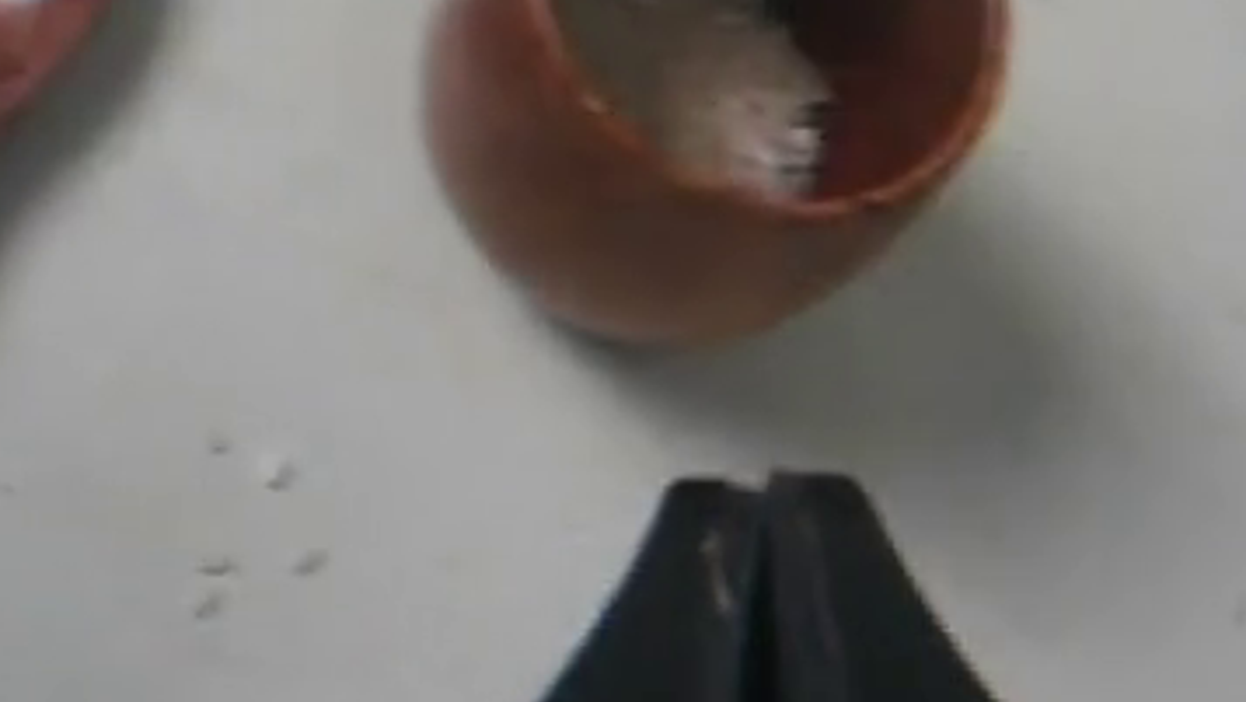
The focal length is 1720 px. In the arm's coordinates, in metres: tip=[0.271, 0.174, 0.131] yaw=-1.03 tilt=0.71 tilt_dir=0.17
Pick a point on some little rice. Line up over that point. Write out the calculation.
Little rice: pixel (685, 57)
Going straight down, the gripper lands at: (451, 631)
Offset right in the picture ≈ 0.027 m
Offset up in the picture ≈ 0.086 m
Picture right, in the arm's axes = (cos(yaw), sin(yaw)) = (cos(-1.03), sin(-1.03)) = (0.515, -0.857)
Picture up, in the arm's axes = (-sin(yaw), cos(yaw)) = (0.857, 0.515)
Move = offset right × picture right + offset up × picture up = 0.027 × (0.515, -0.857) + 0.086 × (0.857, 0.515) = (0.088, 0.021) m
Target = tip + move = (0.271, 0.174) + (0.088, 0.021) = (0.359, 0.195) m
Distance to move = √(0.088² + 0.021²) = 0.090 m
Already lined up (within 0.02 m)? 0.090 ≥ 0.02, so no
